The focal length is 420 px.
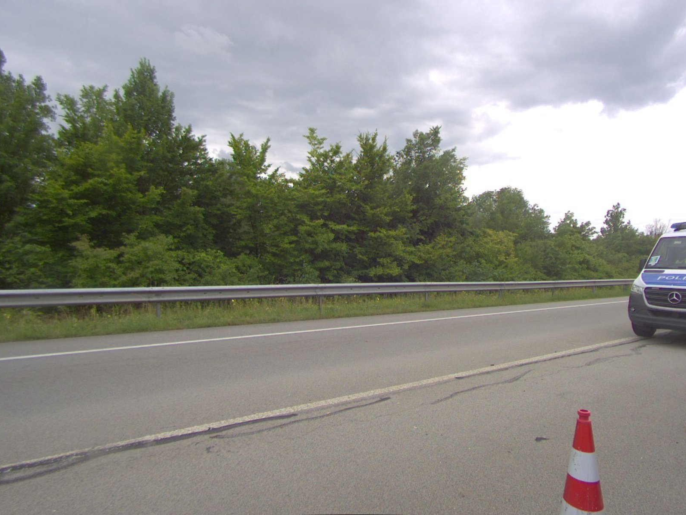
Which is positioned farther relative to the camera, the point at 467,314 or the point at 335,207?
the point at 335,207

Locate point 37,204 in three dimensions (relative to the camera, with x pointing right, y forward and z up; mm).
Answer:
(-10053, 14268, 1670)

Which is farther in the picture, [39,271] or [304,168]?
[304,168]

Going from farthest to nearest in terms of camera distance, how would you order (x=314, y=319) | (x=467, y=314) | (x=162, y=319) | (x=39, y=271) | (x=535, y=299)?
(x=535, y=299)
(x=39, y=271)
(x=467, y=314)
(x=314, y=319)
(x=162, y=319)

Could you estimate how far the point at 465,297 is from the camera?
1611 cm

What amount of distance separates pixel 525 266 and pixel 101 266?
2028cm

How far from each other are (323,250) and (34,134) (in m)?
10.5

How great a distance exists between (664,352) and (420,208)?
668 inches

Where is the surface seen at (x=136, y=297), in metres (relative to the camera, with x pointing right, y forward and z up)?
(-4.19, 8.75, -0.78)

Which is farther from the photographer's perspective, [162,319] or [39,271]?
[39,271]

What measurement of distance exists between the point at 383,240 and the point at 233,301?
797 cm

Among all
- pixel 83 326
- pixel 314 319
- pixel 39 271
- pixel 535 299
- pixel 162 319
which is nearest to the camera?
pixel 83 326

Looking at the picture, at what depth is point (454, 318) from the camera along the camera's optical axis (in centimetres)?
1027

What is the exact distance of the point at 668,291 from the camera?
7784mm

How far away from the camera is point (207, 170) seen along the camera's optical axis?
16.8 metres

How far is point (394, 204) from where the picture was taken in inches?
807

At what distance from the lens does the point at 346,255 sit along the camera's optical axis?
2015 cm

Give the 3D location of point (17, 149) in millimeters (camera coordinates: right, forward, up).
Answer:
(-11001, 14708, 3512)

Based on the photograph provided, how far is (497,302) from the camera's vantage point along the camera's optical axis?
14.4 meters

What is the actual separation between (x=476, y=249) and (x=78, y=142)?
742 inches

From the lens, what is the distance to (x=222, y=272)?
13984mm

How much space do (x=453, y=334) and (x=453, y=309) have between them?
3.90 m

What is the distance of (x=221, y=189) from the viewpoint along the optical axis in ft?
58.2
